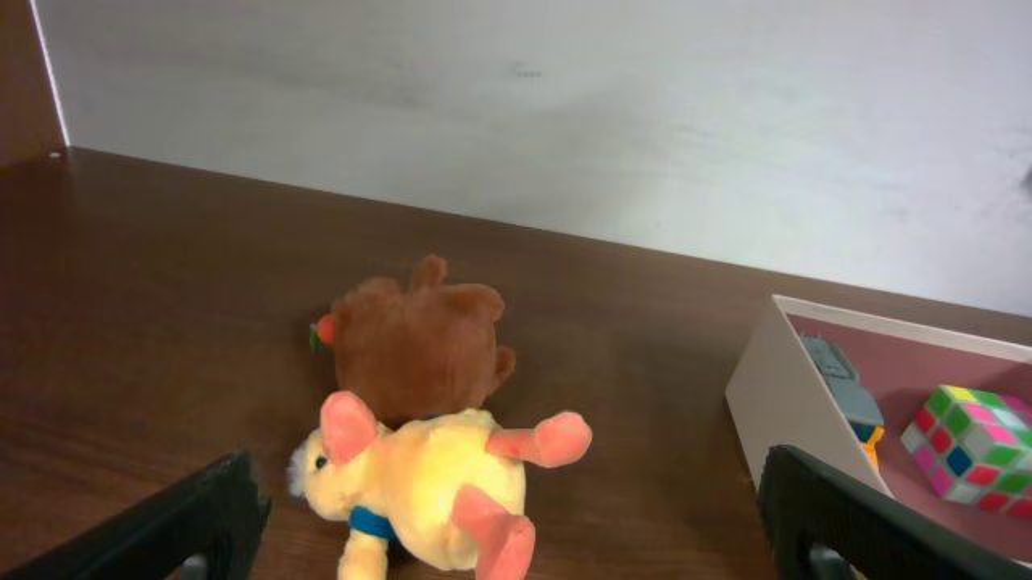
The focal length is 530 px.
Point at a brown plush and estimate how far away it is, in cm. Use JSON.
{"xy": [421, 360], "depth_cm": 28.9}
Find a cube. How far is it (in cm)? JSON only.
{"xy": [965, 437], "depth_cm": 33.8}
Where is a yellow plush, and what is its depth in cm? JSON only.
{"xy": [424, 482], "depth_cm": 21.9}
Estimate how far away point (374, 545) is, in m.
0.228
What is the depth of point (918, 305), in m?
0.619
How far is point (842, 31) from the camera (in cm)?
50.7
